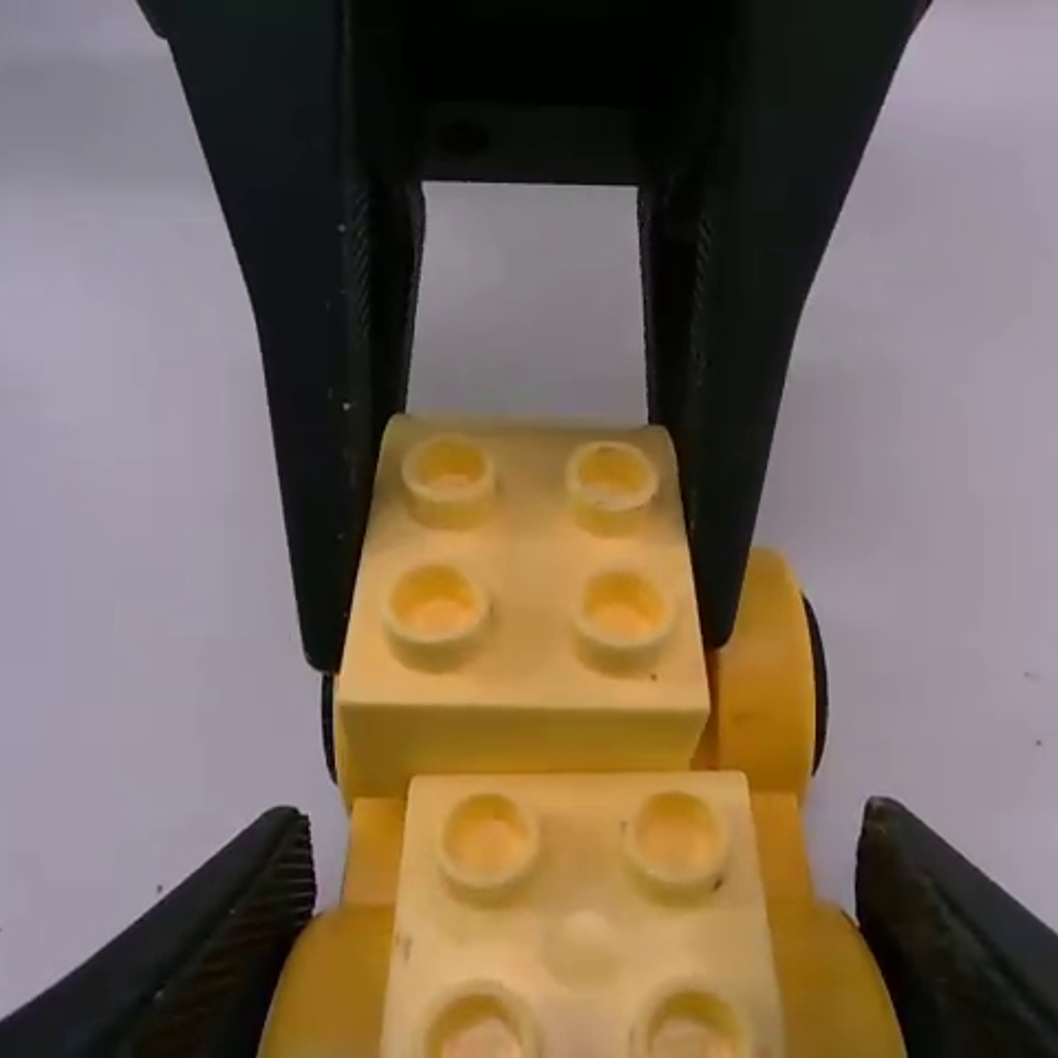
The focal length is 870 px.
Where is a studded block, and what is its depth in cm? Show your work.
Pixel: (580, 882)
Endpoints: (395, 914), (765, 914)
Apparent span = 765 − 395 = 370 px
Actual span ≈ 3.0 cm
Depth = focal length × actual span / apparent span = 870 × 3.0 / 370 = 7.1 cm
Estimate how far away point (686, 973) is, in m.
0.07
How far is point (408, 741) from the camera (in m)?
0.08
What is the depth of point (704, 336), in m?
0.08
